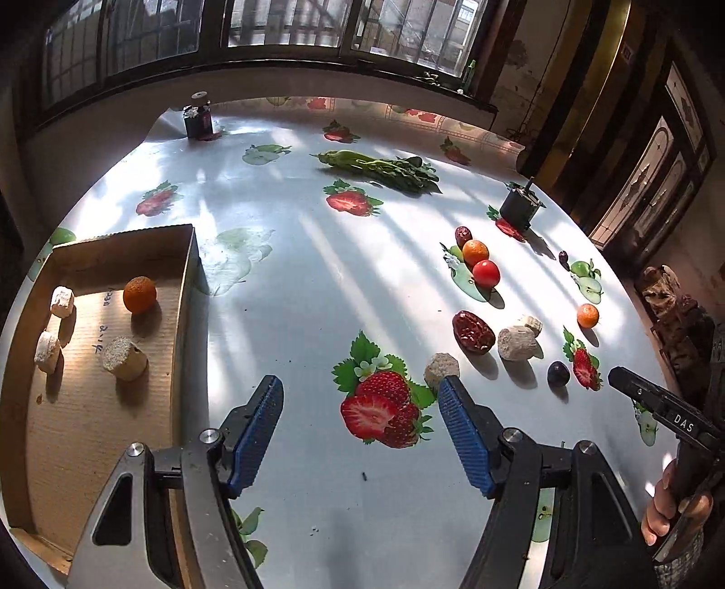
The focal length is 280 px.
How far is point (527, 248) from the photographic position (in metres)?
0.374

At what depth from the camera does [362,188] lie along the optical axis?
14.42 inches

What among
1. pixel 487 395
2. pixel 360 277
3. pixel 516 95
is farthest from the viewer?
pixel 516 95

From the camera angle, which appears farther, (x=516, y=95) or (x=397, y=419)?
(x=516, y=95)

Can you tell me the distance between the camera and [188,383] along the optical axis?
0.547ft

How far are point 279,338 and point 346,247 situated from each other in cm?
12.2

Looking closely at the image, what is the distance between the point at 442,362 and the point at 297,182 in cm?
29.3

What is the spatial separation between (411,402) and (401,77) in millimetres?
1240

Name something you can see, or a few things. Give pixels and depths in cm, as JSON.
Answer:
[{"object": "box", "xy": [187, 272], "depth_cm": 18.7}]

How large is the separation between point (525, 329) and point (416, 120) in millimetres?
519

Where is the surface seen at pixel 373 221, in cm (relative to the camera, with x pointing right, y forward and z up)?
(1.4, 31.9, 9.9)

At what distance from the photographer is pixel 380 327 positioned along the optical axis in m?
0.231

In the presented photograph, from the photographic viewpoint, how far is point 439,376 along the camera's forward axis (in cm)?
19.6

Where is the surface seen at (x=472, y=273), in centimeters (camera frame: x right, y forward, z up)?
(12.3, 29.0, 3.5)

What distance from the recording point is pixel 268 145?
1.353 feet

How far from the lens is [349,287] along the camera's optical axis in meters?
0.250

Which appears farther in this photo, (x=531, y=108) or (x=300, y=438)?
(x=531, y=108)

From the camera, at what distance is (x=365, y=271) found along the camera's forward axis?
0.871 feet
